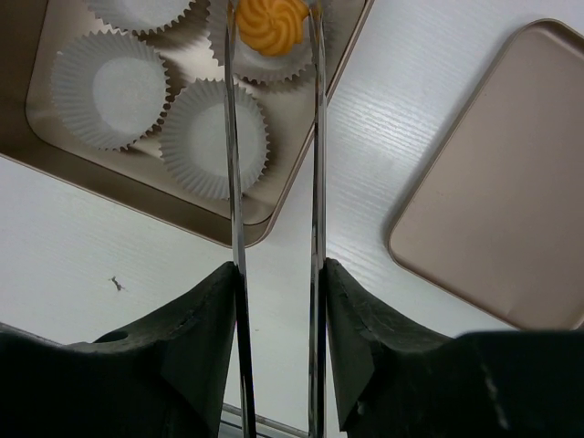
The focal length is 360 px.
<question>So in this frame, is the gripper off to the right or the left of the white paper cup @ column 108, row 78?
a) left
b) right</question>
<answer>b</answer>
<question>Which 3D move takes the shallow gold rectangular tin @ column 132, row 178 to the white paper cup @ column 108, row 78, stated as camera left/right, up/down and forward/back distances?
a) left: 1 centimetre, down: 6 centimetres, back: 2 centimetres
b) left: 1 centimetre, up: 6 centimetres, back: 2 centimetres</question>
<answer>b</answer>
